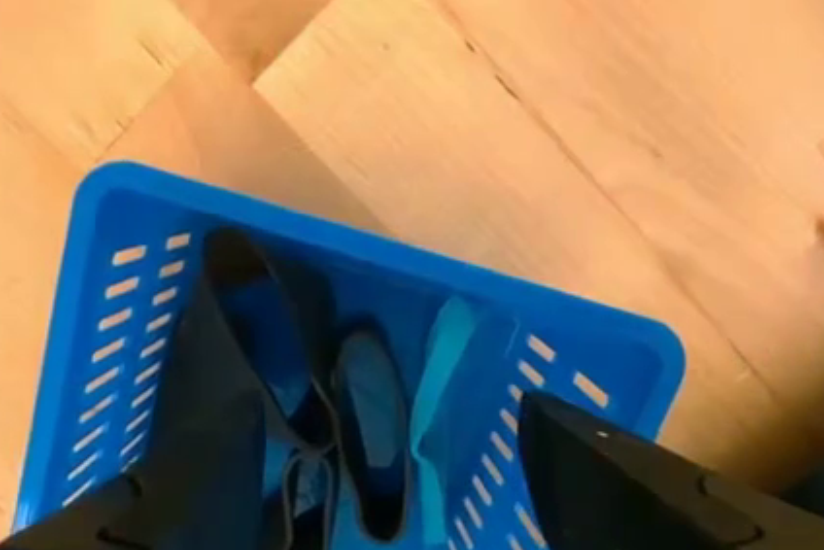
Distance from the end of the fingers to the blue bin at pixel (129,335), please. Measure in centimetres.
6.7 cm
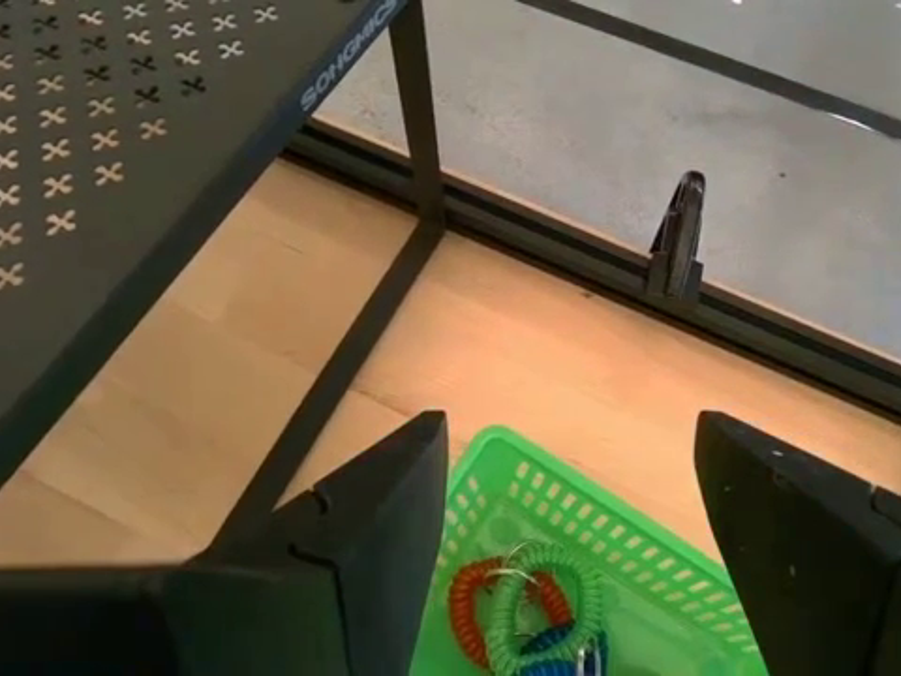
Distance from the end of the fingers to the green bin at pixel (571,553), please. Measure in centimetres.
15.7 cm
